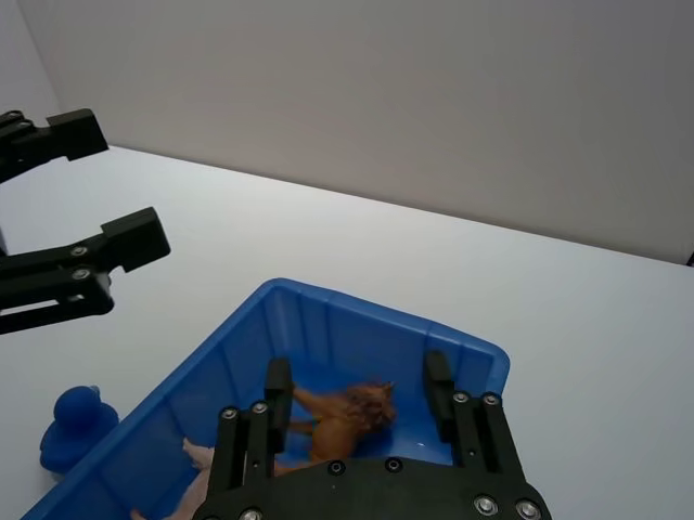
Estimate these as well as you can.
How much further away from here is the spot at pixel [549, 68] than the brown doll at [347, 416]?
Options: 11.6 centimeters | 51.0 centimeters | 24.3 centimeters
11.6 centimeters
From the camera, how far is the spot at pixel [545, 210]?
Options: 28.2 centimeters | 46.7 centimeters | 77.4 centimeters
46.7 centimeters
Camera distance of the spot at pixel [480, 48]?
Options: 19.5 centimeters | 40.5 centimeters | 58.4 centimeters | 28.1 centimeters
40.5 centimeters
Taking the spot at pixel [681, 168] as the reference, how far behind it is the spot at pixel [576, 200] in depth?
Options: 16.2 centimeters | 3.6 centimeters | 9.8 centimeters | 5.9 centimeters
5.9 centimeters
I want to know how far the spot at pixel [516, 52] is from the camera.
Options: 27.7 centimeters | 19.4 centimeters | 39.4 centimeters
39.4 centimeters
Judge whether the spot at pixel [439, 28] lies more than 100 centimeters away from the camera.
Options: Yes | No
No
